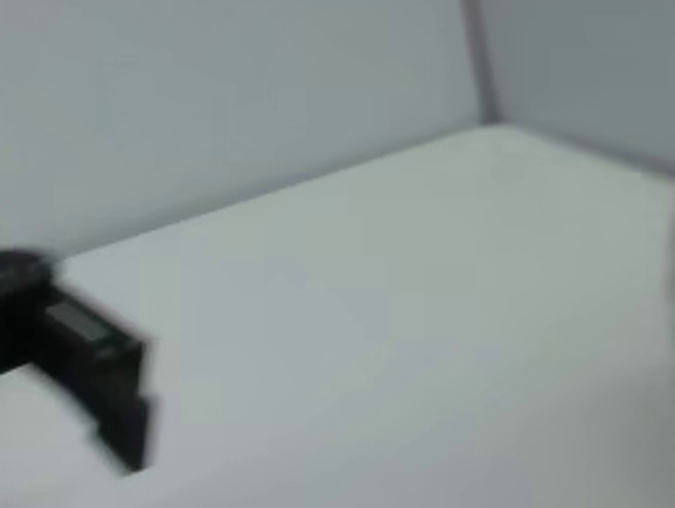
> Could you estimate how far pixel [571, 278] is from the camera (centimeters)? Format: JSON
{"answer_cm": 76}
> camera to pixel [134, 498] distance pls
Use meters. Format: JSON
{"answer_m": 0.64}
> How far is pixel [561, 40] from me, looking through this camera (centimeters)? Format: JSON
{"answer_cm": 91}
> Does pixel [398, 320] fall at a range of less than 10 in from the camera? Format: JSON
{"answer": false}
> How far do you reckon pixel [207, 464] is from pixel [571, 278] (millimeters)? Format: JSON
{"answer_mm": 212}
